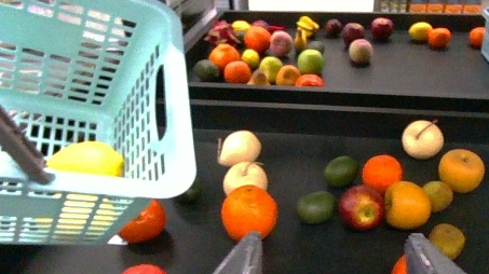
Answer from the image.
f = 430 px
State the distance between the gripper fingertips and the lemon seen at (96, 158). In inches, please. 16.3
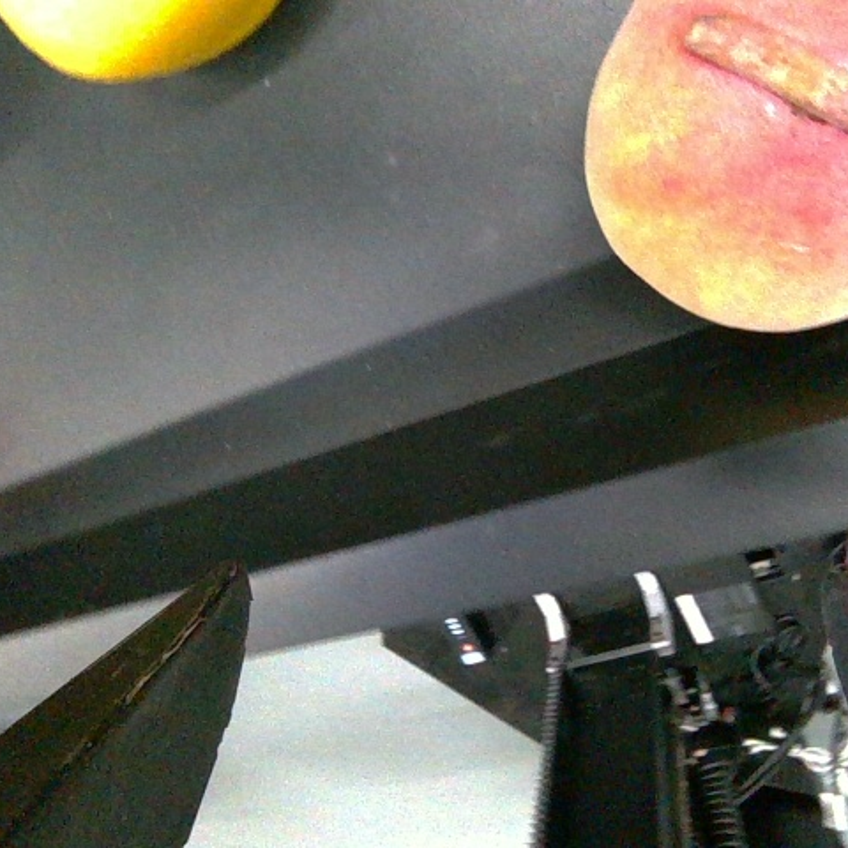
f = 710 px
State the distance between the gripper fingertips and the lemon. In inches, please. 6.1
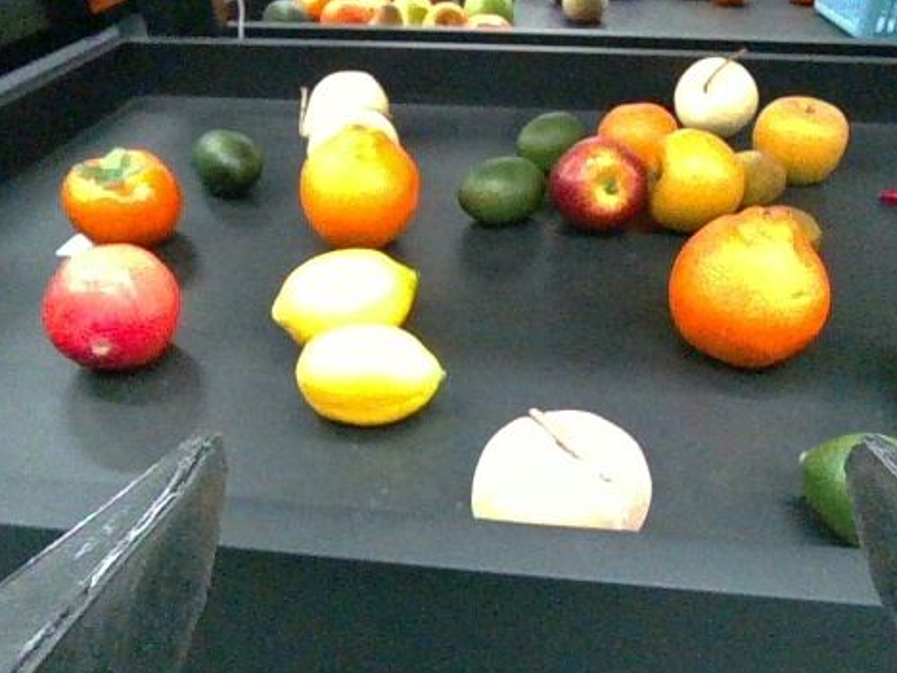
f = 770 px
State the distance between the gripper fingertips and the lemon seen at (363, 372). In inches, please. 13.1
